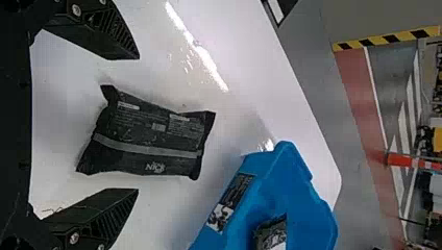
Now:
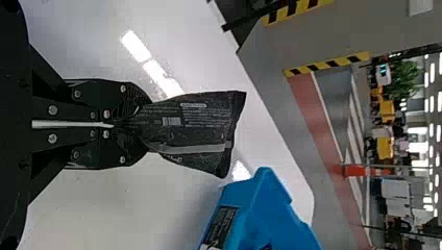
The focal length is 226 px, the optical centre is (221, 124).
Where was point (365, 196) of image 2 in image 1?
[408, 188]
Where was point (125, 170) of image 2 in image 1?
hidden
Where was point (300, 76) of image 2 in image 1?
[351, 51]
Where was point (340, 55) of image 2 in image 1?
[402, 29]
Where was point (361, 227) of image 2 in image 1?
[397, 219]
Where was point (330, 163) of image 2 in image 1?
[372, 148]
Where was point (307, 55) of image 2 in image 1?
[362, 29]
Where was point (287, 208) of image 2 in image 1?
[307, 185]
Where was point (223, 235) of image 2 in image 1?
[237, 199]
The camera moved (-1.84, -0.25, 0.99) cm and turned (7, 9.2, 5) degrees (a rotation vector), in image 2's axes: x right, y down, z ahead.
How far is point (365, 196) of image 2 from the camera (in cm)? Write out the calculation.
In image 1: (408, 188)
Lens distortion: small
Without the rotation = (408, 188) rotated by (-7, -9.2, -5) degrees = (364, 196)
Disparity in x = 364 - 365 = -1 px, too small to triangulate
Depth: about 608.8 cm
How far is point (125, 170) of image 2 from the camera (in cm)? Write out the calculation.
In image 1: hidden, so can't triangulate
Depth: about 23.7 cm
